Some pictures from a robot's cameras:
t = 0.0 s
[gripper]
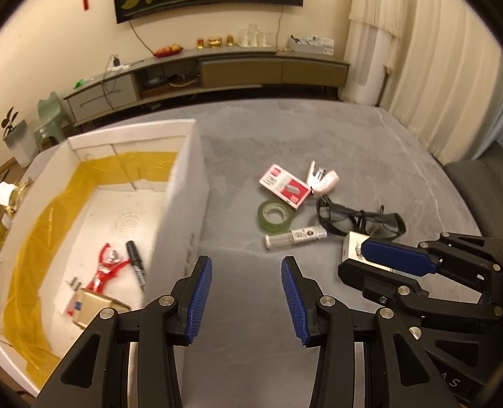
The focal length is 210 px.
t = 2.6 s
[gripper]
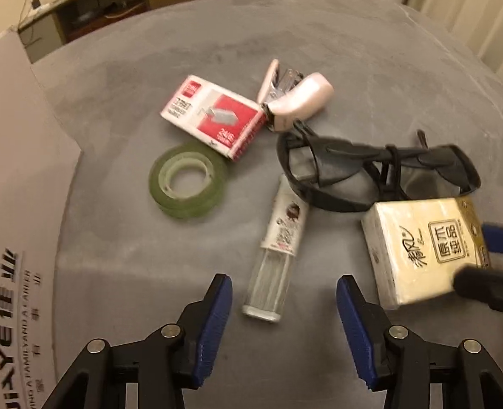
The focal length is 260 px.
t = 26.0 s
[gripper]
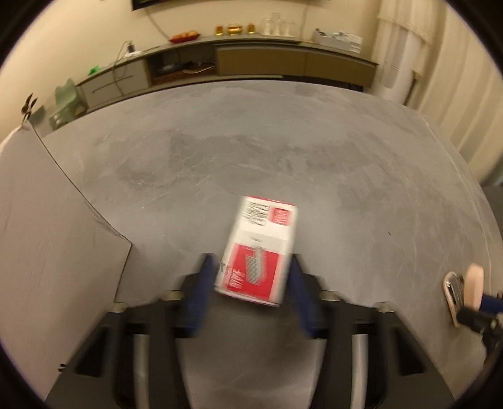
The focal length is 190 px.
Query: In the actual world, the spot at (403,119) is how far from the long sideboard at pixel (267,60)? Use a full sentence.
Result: distance from the spot at (403,119) to the long sideboard at pixel (267,60) is roughly 41.4 in
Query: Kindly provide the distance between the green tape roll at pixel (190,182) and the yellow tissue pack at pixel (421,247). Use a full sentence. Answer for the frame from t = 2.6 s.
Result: Between the green tape roll at pixel (190,182) and the yellow tissue pack at pixel (421,247), the distance is 5.4 in.
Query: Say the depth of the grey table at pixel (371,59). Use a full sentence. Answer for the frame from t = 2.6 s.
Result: Measured from the camera, the grey table at pixel (371,59) is 9.4 in away.
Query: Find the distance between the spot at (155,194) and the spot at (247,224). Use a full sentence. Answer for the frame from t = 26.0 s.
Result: The 3D distance between the spot at (155,194) and the spot at (247,224) comes to 3.7 in.
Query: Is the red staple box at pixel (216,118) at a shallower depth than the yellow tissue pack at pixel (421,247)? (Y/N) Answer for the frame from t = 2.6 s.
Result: N
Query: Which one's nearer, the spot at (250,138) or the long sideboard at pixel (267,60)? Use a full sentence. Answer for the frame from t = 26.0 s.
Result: Of the long sideboard at pixel (267,60) and the spot at (250,138), the one nearer the lens is the spot at (250,138).
